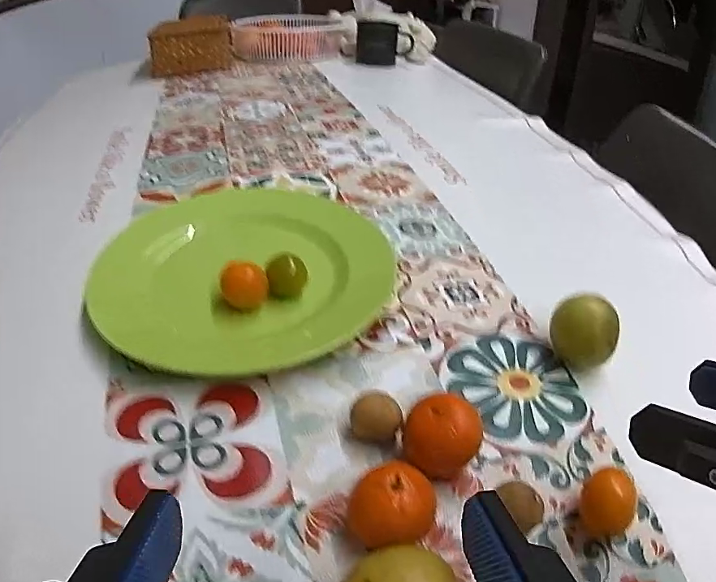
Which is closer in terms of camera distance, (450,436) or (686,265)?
(450,436)

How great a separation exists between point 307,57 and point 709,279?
2.759 feet

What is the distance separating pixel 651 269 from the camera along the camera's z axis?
43.0 centimetres

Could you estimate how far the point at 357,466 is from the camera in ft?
0.797

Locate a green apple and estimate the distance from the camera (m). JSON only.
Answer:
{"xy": [585, 332], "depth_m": 0.288}

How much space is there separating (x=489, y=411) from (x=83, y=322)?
278 mm

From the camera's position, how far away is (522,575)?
0.252 feet

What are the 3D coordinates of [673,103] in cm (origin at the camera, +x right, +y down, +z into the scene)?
(163.0, -103.6, 209.2)

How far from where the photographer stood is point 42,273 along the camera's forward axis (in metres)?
0.359

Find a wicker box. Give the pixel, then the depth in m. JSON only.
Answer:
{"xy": [191, 48], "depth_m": 0.853}

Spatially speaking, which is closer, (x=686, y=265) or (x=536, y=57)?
(x=686, y=265)

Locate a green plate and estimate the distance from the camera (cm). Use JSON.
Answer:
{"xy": [166, 322], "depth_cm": 30.9}

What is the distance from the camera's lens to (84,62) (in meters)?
1.638

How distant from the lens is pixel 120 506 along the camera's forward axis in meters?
0.211

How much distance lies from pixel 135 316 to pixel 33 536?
0.156 meters

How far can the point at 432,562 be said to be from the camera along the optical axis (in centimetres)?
16.2

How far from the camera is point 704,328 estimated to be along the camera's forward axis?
1.206 ft

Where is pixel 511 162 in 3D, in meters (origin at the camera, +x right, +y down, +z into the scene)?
(0.190, -0.163, 0.589)

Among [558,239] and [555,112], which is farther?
[555,112]

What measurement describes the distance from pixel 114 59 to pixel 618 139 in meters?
1.839

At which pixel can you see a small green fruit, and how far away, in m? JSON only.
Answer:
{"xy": [287, 275], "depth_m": 0.325}
